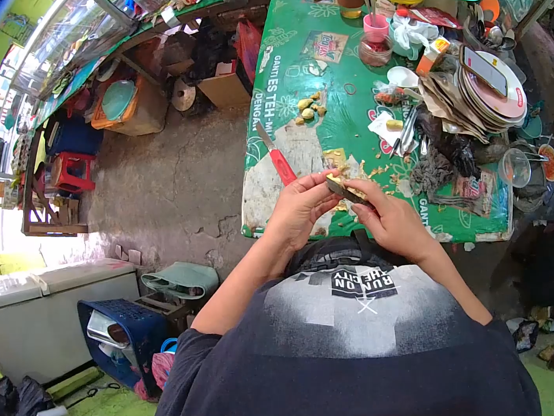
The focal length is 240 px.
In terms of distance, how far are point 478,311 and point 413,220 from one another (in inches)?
8.17

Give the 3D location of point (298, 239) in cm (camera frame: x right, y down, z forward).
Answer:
(3.3, 4.8, 35.9)

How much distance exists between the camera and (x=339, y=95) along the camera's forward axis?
1.801 ft

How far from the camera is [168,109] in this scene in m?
1.582

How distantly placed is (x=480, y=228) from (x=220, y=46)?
1483 mm

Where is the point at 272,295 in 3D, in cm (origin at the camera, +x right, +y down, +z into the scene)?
(-0.6, 9.4, 24.9)

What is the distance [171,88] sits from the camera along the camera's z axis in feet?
4.628

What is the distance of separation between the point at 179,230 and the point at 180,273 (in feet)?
1.044

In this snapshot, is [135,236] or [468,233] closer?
[468,233]

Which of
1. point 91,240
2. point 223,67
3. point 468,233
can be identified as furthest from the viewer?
point 91,240

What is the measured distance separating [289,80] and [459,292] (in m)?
0.617

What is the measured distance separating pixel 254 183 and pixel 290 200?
250mm

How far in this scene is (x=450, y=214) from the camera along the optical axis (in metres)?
0.465

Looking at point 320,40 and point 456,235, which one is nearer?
point 456,235

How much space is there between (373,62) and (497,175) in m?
0.455

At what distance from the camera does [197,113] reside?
153.4 centimetres

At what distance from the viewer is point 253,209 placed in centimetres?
58.6

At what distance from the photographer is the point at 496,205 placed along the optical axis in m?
0.426

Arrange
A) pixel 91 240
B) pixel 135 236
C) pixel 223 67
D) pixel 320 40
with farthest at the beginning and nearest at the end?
pixel 91 240 → pixel 135 236 → pixel 223 67 → pixel 320 40

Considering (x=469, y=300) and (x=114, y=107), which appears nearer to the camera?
(x=469, y=300)

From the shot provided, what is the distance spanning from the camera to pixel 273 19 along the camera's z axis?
61.2cm

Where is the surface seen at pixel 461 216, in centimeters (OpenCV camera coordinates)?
(44.1, 2.0, 45.7)

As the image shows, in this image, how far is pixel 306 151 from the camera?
0.565 metres
